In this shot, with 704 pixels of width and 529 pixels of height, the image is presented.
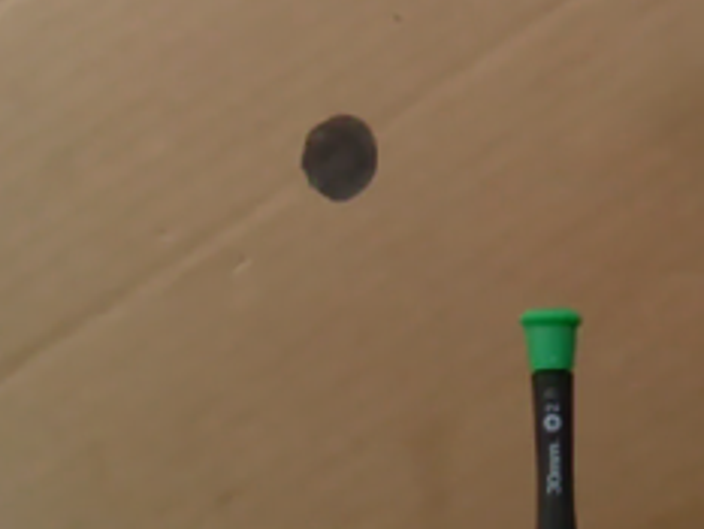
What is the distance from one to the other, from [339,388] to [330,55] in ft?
0.298

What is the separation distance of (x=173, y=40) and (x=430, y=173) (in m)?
0.079

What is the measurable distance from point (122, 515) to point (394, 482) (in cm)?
7.3

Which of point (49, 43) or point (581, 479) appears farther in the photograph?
point (49, 43)

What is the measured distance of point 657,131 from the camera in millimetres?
363

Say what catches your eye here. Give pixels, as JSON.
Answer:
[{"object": "thin black stick", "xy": [554, 464]}]

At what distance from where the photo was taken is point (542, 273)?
366mm

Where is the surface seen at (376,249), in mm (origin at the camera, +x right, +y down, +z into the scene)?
(7, -4, 374)

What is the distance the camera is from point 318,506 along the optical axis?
0.373 meters

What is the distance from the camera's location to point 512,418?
36.5 cm

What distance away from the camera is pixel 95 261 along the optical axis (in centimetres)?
38.7

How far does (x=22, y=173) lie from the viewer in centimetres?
39.2

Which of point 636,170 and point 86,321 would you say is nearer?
point 636,170

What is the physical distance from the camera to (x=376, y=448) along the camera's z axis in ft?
1.217

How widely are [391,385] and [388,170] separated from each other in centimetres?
5.8

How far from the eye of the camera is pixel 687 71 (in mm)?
362

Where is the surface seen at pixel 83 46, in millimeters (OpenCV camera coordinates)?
(-72, -60, 391)
